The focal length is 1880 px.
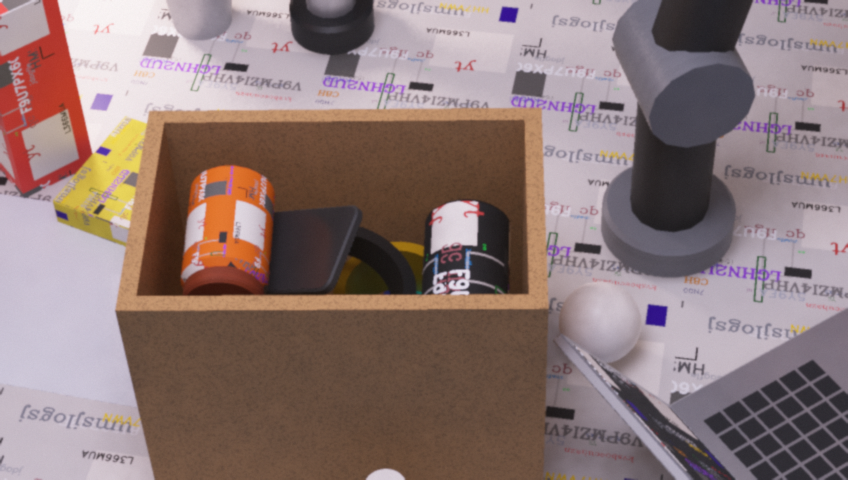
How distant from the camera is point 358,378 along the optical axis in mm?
1351

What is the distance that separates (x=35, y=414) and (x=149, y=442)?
150mm

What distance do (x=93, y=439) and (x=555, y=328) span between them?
0.389 m

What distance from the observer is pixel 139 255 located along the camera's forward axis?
4.376ft

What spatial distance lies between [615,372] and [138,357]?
1.147ft

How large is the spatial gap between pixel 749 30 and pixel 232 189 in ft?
2.095

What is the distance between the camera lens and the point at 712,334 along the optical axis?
1553mm

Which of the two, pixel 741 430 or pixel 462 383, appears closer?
pixel 462 383

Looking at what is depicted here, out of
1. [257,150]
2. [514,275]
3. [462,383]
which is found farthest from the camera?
[514,275]

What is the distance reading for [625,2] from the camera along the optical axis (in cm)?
183.9

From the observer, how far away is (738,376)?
59.36 inches

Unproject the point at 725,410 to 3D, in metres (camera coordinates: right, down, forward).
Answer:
(0.239, 0.135, 1.484)

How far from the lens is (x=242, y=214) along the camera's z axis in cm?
137.7

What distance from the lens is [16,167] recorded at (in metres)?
1.651

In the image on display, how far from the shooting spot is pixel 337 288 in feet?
4.797

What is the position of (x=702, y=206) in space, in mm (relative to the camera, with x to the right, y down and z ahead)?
(234, -28, 1578)

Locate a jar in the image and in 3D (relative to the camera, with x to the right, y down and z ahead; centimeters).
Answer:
(228, 234), at (-14.2, -0.4, 136.3)

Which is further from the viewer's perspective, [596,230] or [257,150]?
[596,230]
